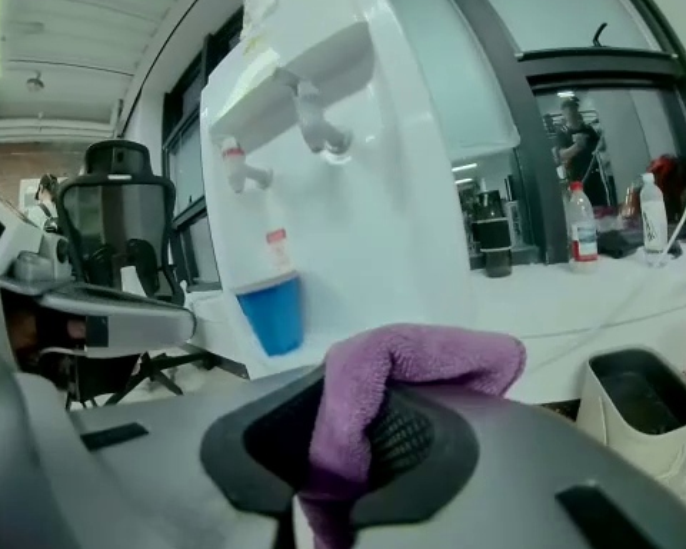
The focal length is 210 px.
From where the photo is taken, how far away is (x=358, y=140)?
178 mm

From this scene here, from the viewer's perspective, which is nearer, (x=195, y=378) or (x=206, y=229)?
(x=195, y=378)

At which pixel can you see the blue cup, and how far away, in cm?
(270, 312), 20.1 cm

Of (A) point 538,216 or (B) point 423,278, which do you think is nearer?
(B) point 423,278

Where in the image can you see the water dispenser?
[336,167]

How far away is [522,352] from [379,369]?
0.200 feet

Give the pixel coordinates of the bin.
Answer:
(640, 405)

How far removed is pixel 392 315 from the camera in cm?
19.7

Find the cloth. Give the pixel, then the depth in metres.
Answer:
(385, 375), 0.074 metres

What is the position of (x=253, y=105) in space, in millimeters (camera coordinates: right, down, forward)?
(-107, -197, 201)

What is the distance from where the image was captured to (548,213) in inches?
19.16

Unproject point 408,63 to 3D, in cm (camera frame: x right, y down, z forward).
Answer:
(4.9, -15.9, 11.7)

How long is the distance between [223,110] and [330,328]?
0.974 feet

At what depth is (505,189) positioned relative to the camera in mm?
596

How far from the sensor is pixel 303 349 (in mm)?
214

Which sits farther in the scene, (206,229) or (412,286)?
(206,229)

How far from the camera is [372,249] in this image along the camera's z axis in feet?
0.64

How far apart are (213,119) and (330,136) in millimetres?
184

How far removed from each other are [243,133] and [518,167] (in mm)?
806

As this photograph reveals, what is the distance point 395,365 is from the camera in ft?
0.24

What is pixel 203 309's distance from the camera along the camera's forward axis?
1.04m
